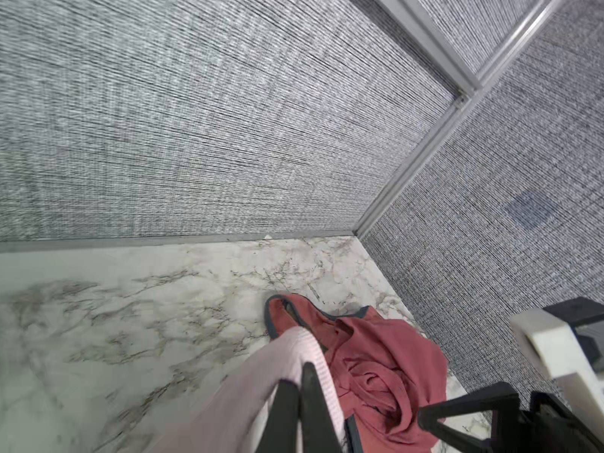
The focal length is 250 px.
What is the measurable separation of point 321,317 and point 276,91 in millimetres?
392

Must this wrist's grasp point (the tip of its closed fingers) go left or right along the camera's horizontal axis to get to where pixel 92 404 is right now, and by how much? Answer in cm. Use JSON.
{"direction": "left", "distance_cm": 23.2}

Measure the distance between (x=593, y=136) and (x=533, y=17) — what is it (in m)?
0.26

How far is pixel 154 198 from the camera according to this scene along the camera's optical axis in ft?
1.43

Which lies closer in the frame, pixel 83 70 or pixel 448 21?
pixel 83 70

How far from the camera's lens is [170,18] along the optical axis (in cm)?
29.1

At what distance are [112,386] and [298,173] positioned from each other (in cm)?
46.1

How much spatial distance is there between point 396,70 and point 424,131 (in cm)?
24.4

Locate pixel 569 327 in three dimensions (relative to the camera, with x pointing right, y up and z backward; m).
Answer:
(0.156, -0.055, -0.149)

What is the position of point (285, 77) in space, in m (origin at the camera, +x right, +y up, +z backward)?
(-0.026, 0.221, -0.408)

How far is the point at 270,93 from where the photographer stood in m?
0.41

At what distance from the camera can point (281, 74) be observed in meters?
0.40

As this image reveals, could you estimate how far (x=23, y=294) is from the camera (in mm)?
306

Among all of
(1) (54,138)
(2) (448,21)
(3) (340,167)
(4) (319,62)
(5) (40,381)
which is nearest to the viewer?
(5) (40,381)

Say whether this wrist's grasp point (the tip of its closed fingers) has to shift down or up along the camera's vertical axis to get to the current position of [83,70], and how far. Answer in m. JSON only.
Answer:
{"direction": "up", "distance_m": 0.218}

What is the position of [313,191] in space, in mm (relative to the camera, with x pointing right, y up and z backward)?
(29, 81, -646)

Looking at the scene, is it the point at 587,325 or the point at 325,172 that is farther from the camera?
the point at 325,172

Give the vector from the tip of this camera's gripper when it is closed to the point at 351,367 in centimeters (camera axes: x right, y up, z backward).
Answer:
(8.6, -17.1, -33.2)

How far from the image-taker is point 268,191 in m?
0.56

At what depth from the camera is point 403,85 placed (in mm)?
540

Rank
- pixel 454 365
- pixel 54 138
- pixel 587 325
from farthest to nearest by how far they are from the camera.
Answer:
1. pixel 454 365
2. pixel 54 138
3. pixel 587 325

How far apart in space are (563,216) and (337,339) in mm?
519

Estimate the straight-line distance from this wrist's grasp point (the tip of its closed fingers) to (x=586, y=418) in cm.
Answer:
20.8

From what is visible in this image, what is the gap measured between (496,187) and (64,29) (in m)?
0.79

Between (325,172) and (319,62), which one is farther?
(325,172)

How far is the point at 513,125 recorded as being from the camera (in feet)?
1.93

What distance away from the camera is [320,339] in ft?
1.52
